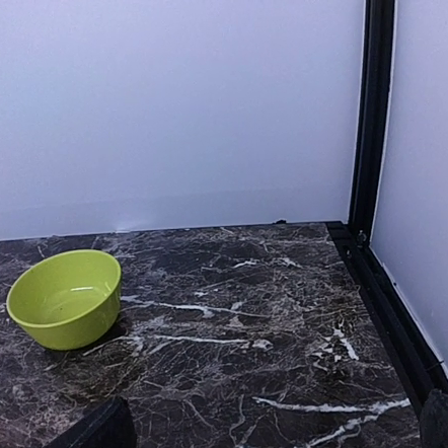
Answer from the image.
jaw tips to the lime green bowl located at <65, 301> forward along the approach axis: 183mm
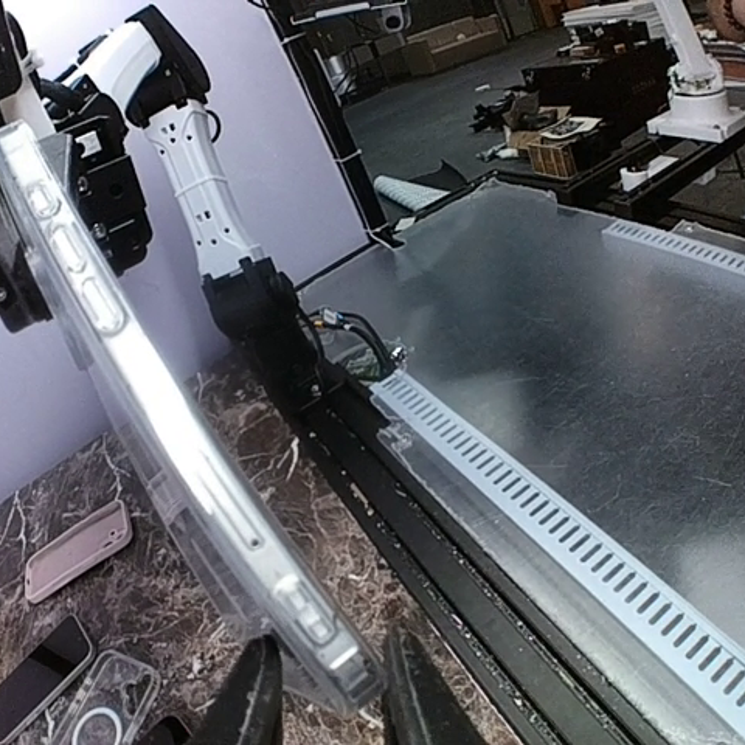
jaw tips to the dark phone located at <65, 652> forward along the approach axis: 203mm
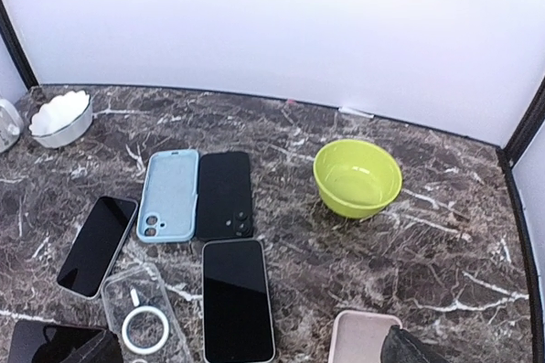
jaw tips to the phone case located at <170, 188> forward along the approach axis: 323mm
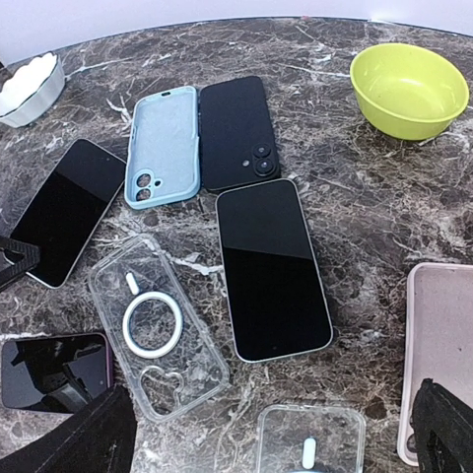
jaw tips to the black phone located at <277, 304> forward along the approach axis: 137mm
